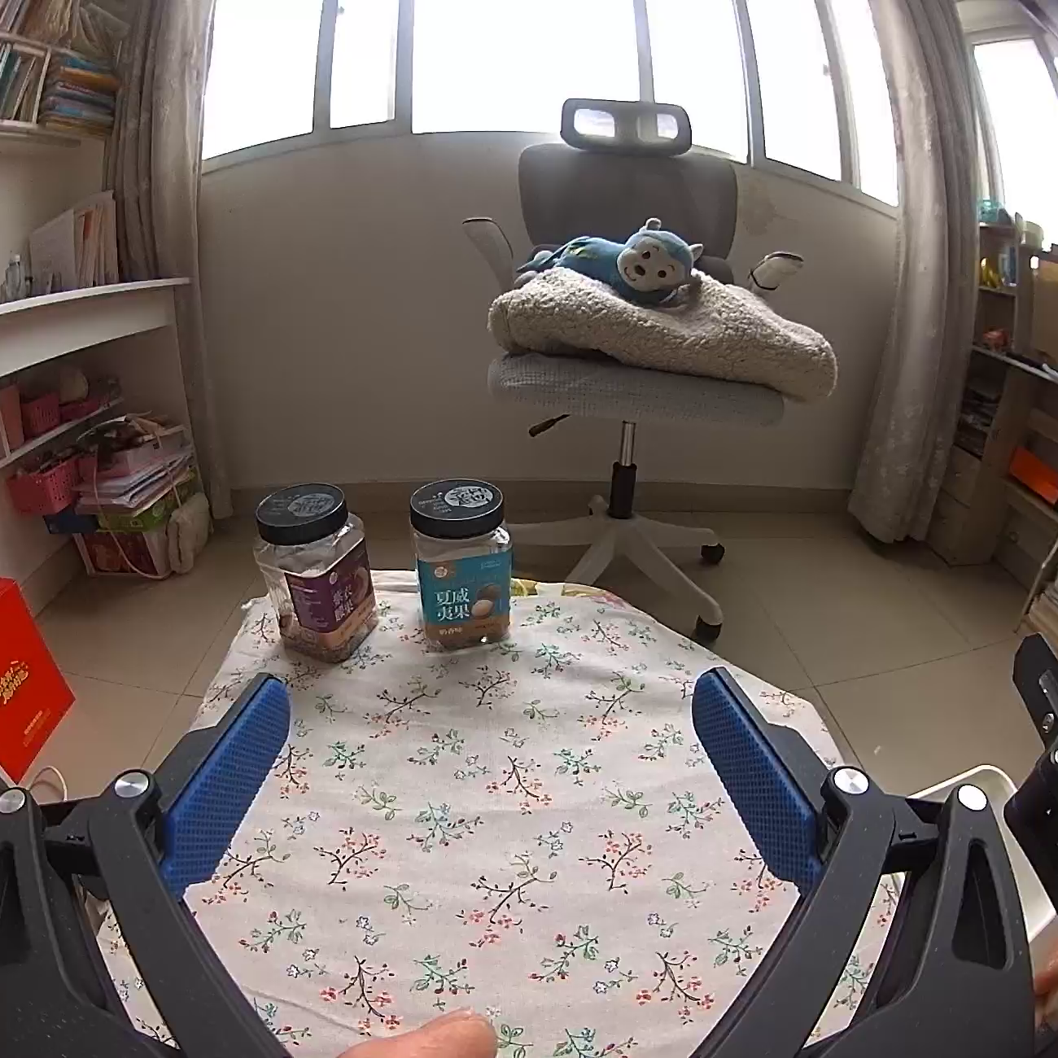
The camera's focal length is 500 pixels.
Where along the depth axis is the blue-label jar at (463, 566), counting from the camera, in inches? Roughly 18.9 inches.
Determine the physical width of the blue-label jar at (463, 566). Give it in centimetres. Around 9.5 centimetres across.
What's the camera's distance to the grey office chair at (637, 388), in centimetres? It's about 67.7 centimetres away.
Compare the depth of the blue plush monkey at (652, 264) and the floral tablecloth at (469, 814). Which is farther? The more distant is the blue plush monkey.
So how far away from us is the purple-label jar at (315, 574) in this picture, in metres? The purple-label jar at (315, 574) sits about 0.455 metres away.
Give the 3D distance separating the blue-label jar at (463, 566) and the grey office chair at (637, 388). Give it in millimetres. Roughly 391 millimetres.
